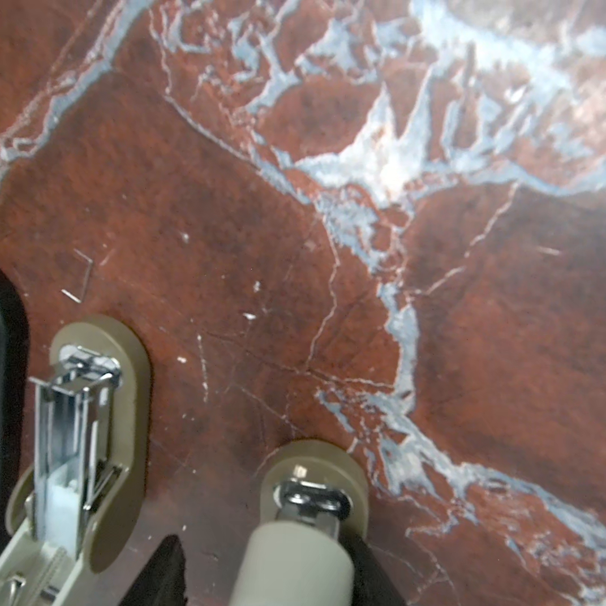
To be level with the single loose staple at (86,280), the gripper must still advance 3.8 cm.
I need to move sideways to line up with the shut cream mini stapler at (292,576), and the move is 0.6 cm to the right.
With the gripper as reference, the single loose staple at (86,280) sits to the left.
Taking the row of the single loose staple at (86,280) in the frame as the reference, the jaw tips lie below it.
